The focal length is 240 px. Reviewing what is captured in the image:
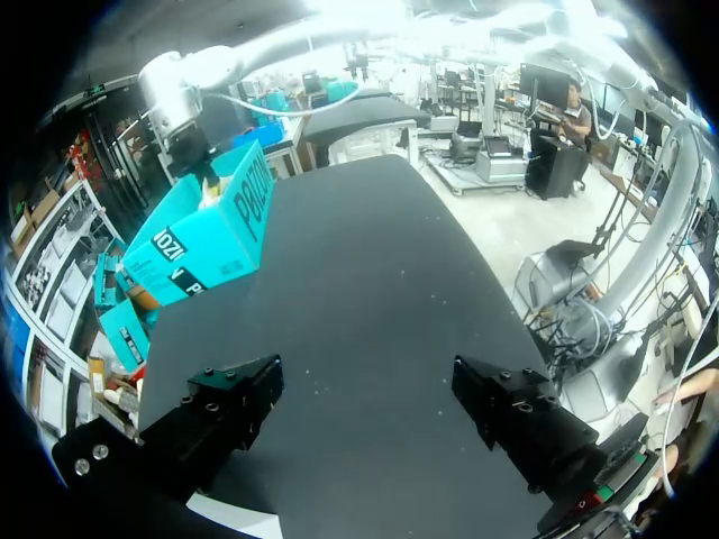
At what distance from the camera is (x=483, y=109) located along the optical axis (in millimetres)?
1452

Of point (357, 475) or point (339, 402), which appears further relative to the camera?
point (339, 402)

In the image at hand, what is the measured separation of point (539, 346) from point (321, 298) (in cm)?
94.8

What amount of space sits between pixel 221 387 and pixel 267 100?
2021mm

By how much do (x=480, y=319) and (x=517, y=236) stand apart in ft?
4.710

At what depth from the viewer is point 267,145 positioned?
1.155m

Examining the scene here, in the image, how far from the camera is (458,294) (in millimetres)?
318

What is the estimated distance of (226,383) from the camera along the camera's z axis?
0.226 ft

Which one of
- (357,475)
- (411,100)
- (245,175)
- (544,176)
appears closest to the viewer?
(357,475)

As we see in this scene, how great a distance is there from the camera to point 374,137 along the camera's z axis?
2.720 m

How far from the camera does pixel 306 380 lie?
0.271 metres

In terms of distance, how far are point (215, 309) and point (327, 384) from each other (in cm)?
26.0

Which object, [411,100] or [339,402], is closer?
[339,402]

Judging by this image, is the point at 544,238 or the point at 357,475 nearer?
the point at 357,475

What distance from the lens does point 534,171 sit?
155.2 cm

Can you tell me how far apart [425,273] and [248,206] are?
35.6cm

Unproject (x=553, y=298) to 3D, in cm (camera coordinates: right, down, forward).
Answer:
(77.7, 8.8, 76.2)

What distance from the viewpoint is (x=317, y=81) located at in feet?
12.159

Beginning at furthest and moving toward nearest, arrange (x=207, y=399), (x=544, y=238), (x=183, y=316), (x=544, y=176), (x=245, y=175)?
(x=544, y=176) > (x=544, y=238) > (x=245, y=175) > (x=183, y=316) > (x=207, y=399)

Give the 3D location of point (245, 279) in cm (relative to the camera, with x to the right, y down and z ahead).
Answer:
(-22.5, 0.4, 40.2)

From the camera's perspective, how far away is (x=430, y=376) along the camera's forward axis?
25.3 cm

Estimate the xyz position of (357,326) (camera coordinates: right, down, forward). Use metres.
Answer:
(-0.012, 0.065, 0.311)

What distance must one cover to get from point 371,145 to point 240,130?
6.294 ft
